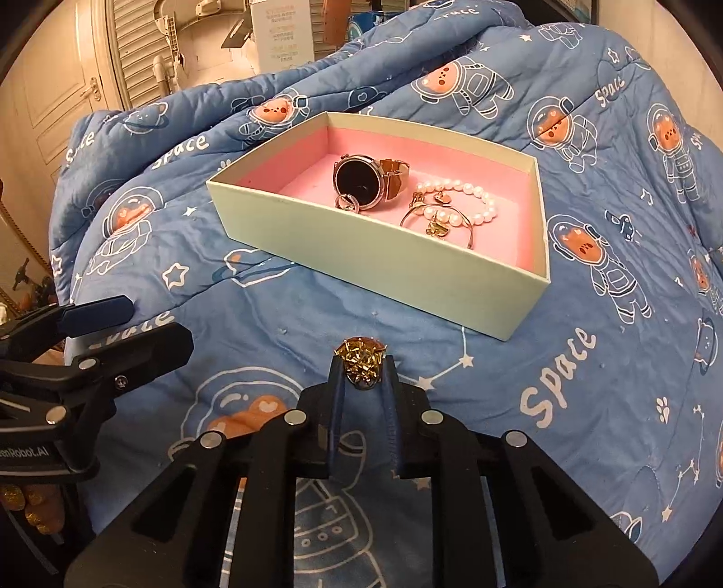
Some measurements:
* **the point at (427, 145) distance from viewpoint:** 21.5 centimeters
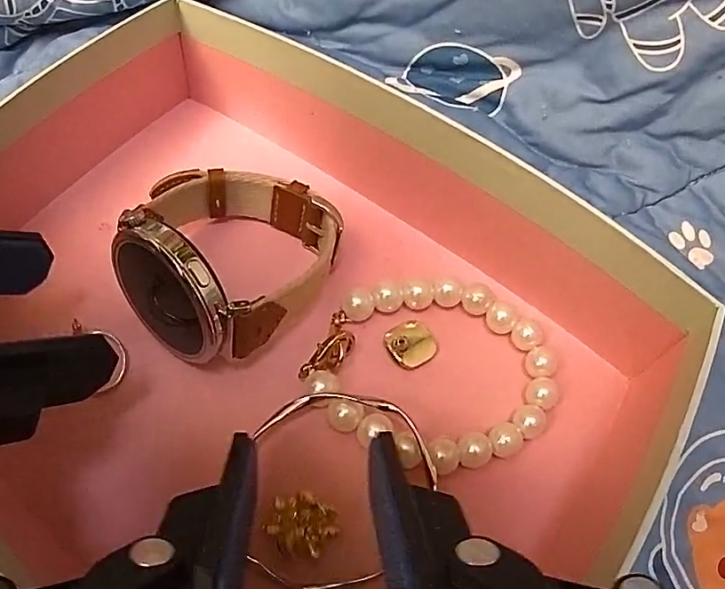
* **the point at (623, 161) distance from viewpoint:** 20.3 centimeters
